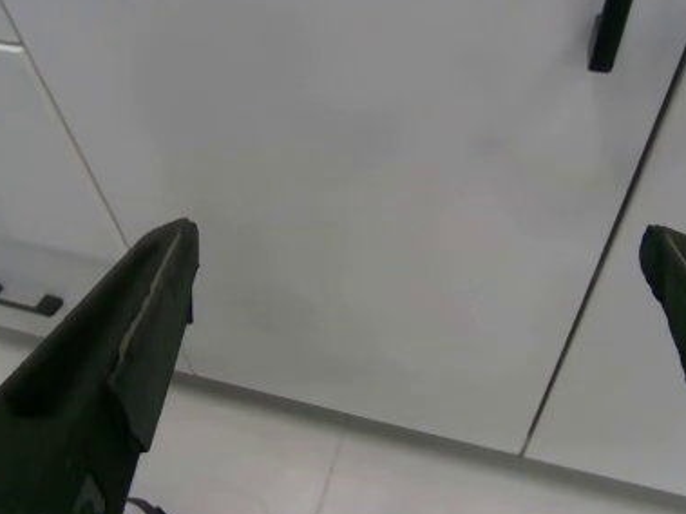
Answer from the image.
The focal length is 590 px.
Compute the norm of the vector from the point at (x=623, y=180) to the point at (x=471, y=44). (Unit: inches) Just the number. 4.4
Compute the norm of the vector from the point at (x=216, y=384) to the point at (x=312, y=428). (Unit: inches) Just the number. 5.5
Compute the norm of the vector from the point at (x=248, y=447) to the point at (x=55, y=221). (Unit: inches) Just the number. 13.3
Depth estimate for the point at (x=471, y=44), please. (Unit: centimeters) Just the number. 28.2
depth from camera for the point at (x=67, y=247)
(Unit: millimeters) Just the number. 550
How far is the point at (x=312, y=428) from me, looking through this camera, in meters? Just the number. 0.705
